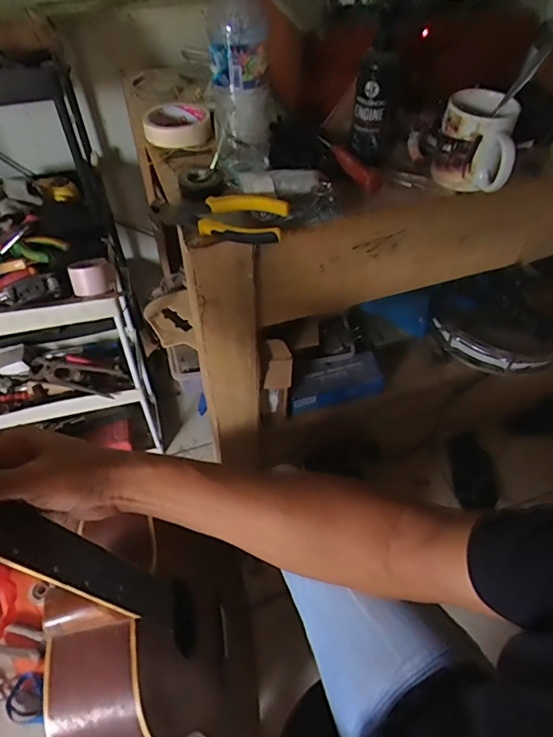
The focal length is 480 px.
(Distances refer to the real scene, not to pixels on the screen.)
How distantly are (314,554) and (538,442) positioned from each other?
1.018m

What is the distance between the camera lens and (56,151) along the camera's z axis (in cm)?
95.1

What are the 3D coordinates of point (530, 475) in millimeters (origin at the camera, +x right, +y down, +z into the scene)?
(624, 263, 1186)

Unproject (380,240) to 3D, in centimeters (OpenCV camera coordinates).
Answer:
(13.8, -16.8, 63.7)

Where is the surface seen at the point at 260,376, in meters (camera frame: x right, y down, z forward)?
(-0.026, 0.012, 0.775)

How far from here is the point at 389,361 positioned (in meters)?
0.941

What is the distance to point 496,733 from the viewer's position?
26.1 cm

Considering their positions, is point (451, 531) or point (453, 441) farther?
point (453, 441)

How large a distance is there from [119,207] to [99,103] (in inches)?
8.33

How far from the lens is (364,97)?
1.913 ft

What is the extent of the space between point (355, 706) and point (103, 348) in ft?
2.716

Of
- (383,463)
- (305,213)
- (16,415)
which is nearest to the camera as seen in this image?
(305,213)

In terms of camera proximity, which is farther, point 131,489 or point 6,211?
point 6,211

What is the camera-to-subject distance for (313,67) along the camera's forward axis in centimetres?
62.8

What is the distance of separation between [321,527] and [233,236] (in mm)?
321

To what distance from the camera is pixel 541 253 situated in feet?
2.530

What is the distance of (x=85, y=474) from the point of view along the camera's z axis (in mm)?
365

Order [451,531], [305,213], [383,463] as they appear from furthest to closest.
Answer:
[383,463]
[305,213]
[451,531]

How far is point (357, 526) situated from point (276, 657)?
0.759 meters

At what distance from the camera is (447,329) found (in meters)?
0.991

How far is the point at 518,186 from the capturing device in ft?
2.136

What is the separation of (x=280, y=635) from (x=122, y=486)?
0.780 meters

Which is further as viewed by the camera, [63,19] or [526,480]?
[526,480]
